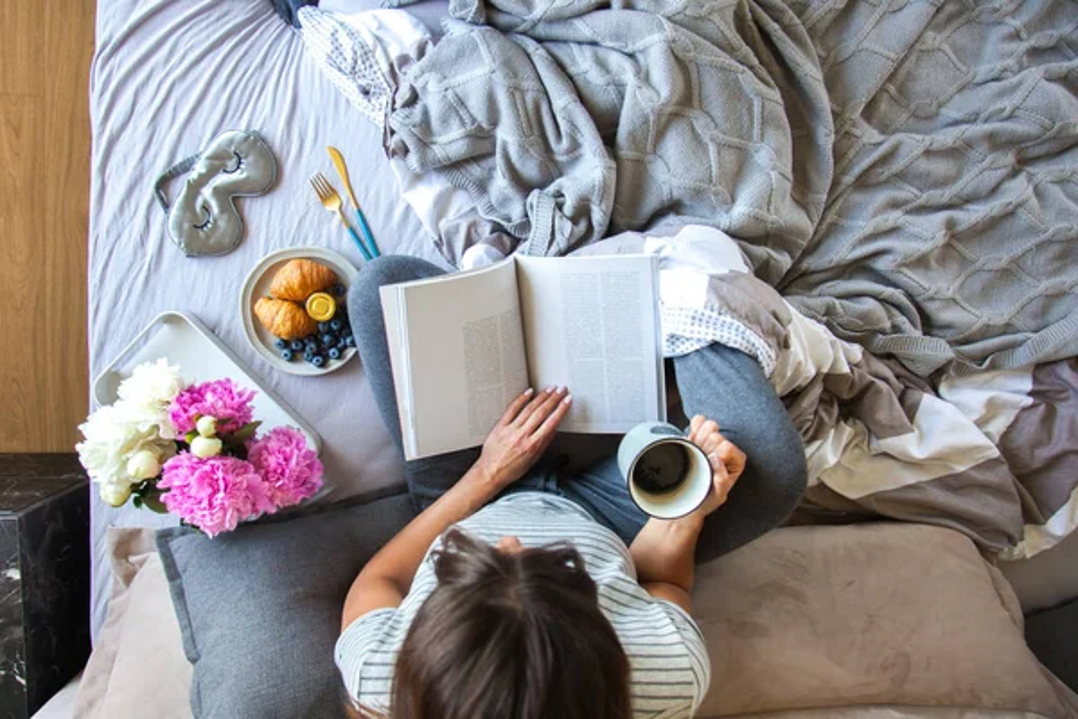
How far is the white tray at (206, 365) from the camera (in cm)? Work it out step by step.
Edge pixels: (91, 394), (321, 440)
Actual size ≈ 34.6 cm
Size in the image = √((321 − 91)² + (440 − 394)²) = 235 px
Focal length ≈ 730 px
Distance from the camera = focal length × actual size ÷ size in the image = 730 × 34.6 ÷ 235 = 107.5 cm
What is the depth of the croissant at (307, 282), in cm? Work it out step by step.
Edge pixels: (271, 297), (331, 268)
Actual size ≈ 9.6 cm
Size in the image = √((331 − 271)² + (297 − 268)²) = 67 px
Distance from the camera = focal length × actual size ÷ size in the image = 730 × 9.6 ÷ 67 = 104.6 cm
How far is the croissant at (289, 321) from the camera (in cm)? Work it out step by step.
Edge pixels: (253, 313), (316, 325)
Actual size ≈ 9.3 cm
Size in the image = √((316 − 253)² + (325 − 313)²) = 64 px
Distance from the camera = focal length × actual size ÷ size in the image = 730 × 9.3 ÷ 64 = 106.1 cm
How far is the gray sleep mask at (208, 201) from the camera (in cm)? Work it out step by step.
Edge pixels: (167, 232), (276, 158)
Actual size ≈ 19.7 cm
Size in the image = √((276 − 167)² + (232 − 158)²) = 132 px
Distance from the camera = focal length × actual size ÷ size in the image = 730 × 19.7 ÷ 132 = 108.9 cm
